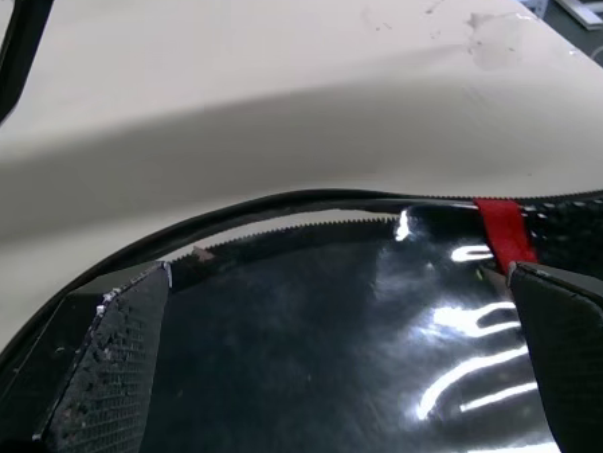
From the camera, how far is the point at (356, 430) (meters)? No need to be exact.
0.13 meters.

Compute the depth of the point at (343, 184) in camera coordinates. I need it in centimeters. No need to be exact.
21 centimeters.

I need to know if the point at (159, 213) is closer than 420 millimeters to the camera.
Yes.

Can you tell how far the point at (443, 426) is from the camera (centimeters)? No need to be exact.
14 centimeters.

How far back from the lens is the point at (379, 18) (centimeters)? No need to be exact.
33 centimeters.

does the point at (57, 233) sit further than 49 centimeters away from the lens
No.

